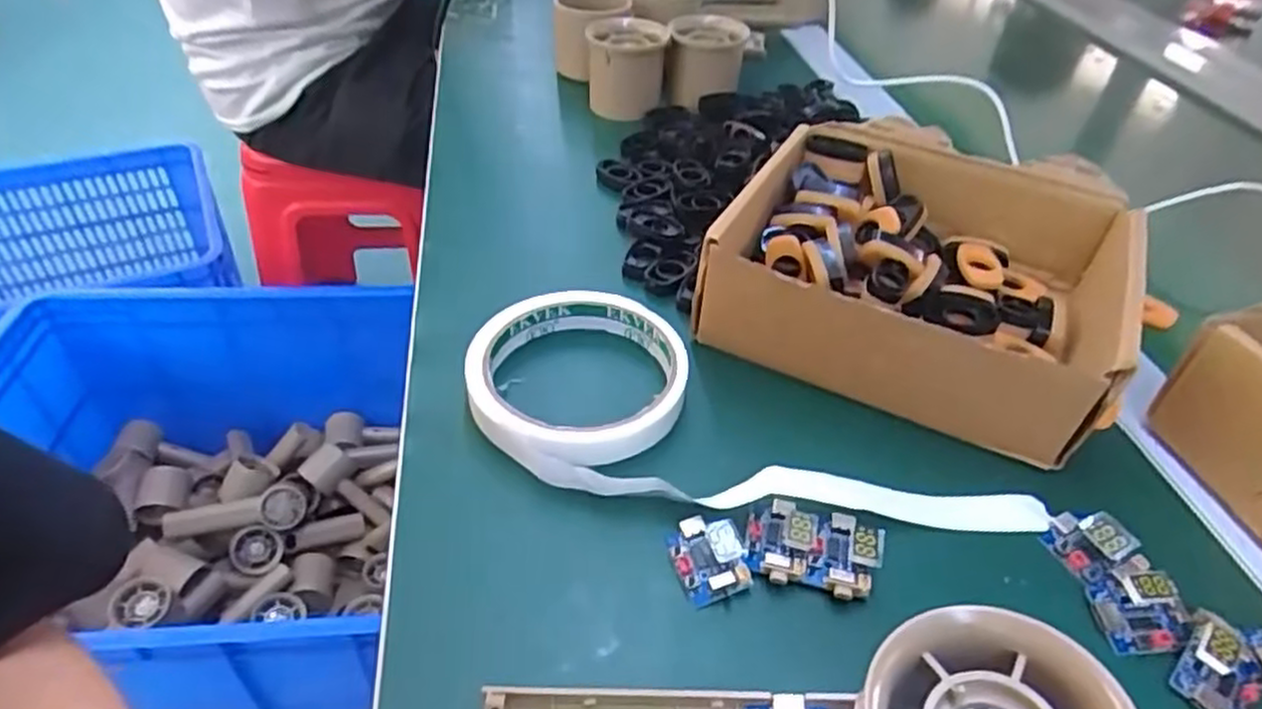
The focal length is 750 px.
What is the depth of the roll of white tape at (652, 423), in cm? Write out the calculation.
Edge pixels: (529, 297), (1011, 531)
Physical size ≈ 22.0 cm
Size in the image = √((1011 - 529)² + (531 - 297)²) = 536 px
Depth = focal length × physical size / size in the image = 750 × 22.0 / 536 = 30.8 cm
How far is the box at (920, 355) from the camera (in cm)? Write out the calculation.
Edge pixels: (719, 216), (1135, 369)
Physical size ≈ 20.6 cm
Size in the image = √((1135 - 719)² + (369 - 216)²) = 443 px
Depth = focal length × physical size / size in the image = 750 × 20.6 / 443 = 34.9 cm
